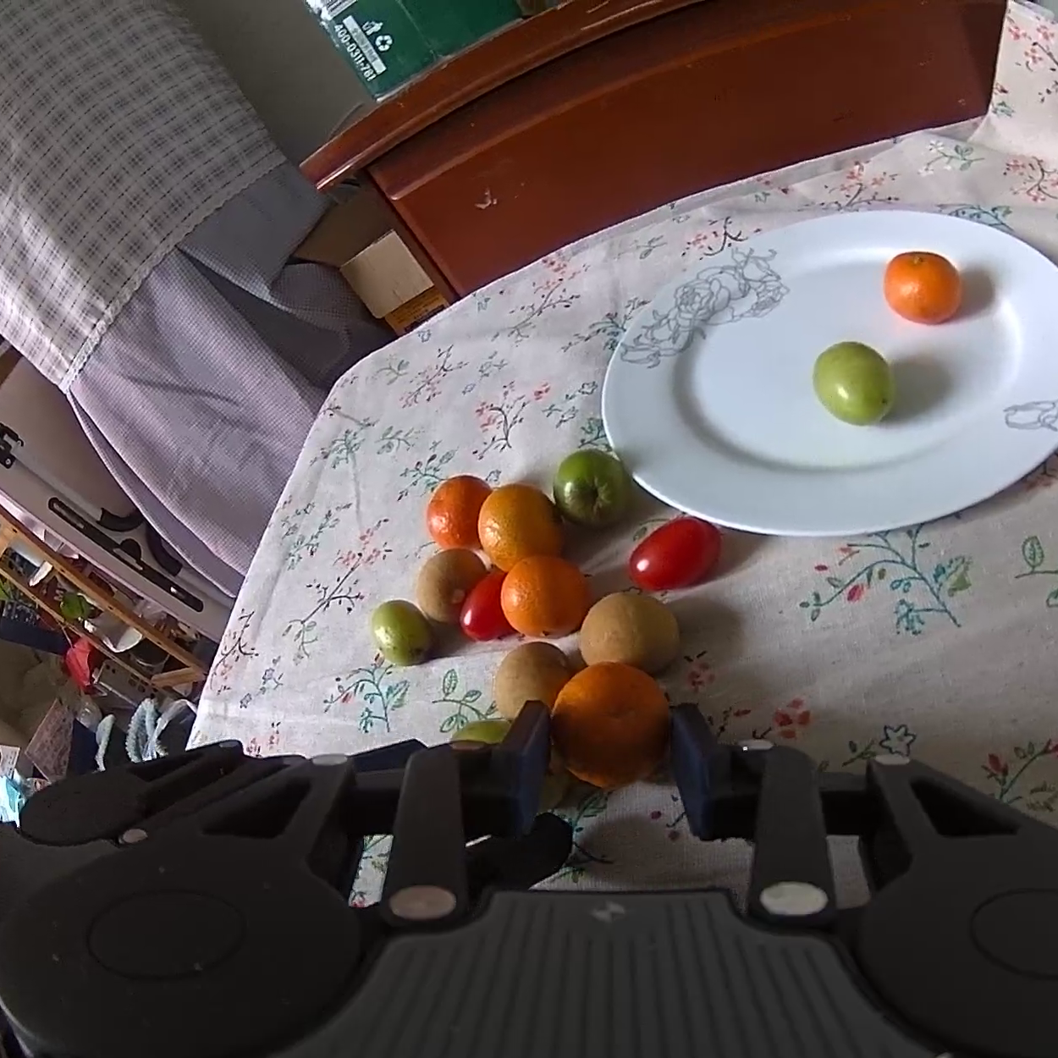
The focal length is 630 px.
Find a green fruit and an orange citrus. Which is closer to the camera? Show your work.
Green fruit: pixel (852, 380), depth ≈ 19.2 cm
Orange citrus: pixel (519, 521), depth ≈ 22.5 cm
Compare the depths: 19.2 < 22.5
Closer to the camera: green fruit
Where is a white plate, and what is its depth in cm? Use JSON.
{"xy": [716, 421], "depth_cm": 24.1}
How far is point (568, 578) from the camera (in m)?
0.210
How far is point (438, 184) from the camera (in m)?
0.352
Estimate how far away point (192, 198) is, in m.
0.433
